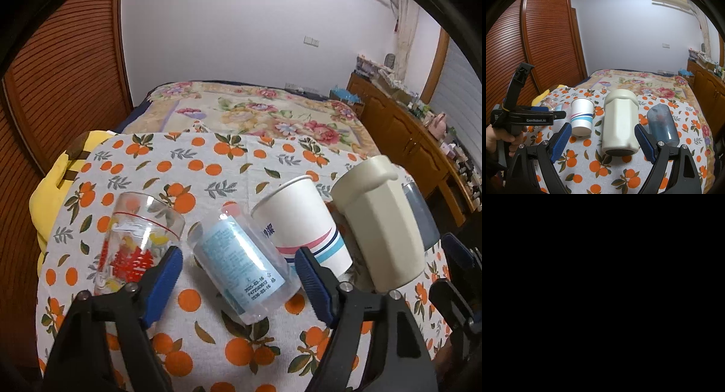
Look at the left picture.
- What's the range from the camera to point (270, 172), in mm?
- 241 mm
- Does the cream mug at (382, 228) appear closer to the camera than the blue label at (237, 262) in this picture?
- no
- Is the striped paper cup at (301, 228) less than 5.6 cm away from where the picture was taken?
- no
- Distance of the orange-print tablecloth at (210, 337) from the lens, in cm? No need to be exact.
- 12 cm
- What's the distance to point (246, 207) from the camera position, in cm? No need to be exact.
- 20 cm
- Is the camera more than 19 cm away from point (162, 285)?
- no
